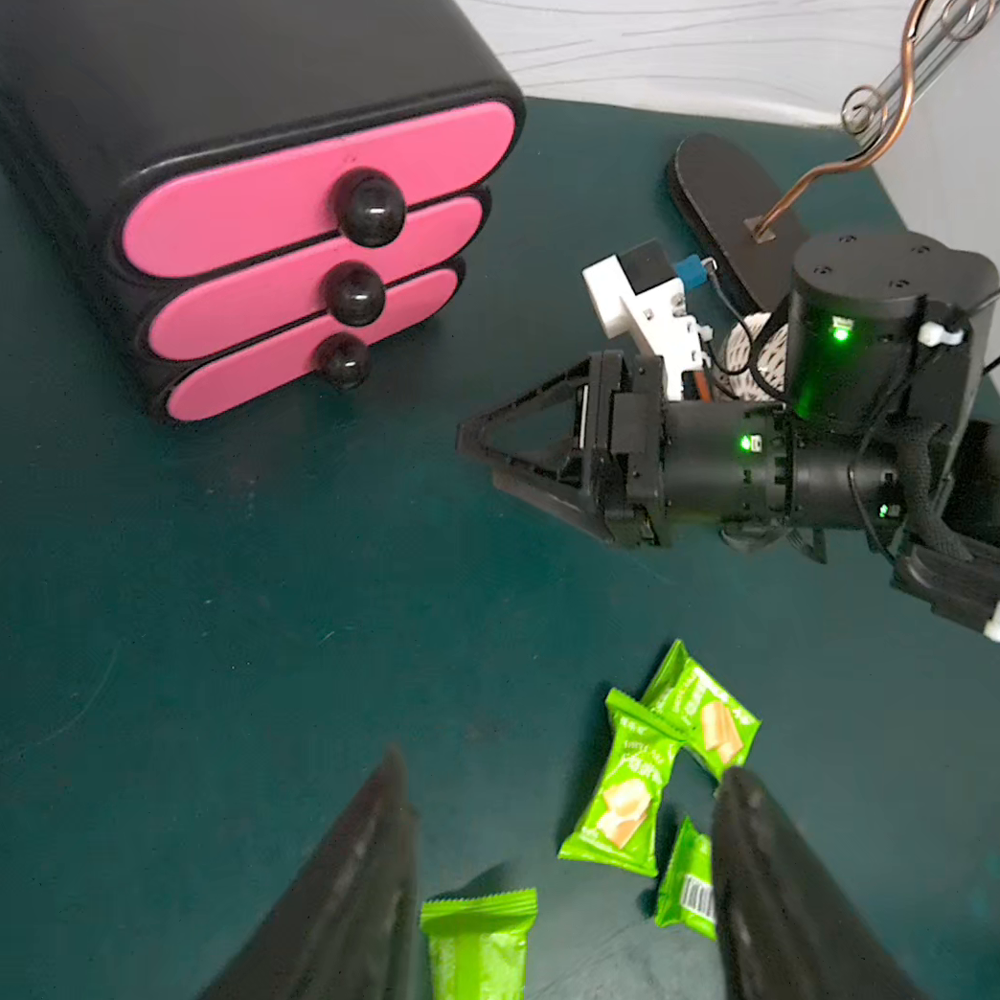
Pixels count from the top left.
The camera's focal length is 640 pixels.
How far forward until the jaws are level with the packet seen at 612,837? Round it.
15 cm

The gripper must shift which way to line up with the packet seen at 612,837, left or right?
right

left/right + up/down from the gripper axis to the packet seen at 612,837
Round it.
2 cm to the right / 24 cm down

